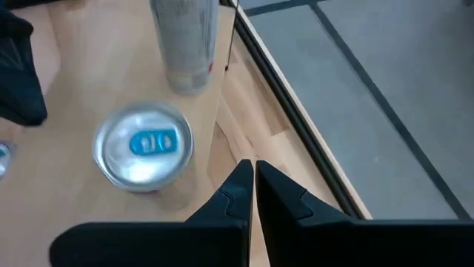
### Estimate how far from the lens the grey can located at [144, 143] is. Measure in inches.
5.1 in.

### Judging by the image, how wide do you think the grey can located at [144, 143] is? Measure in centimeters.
I'd put it at 5.1 cm.

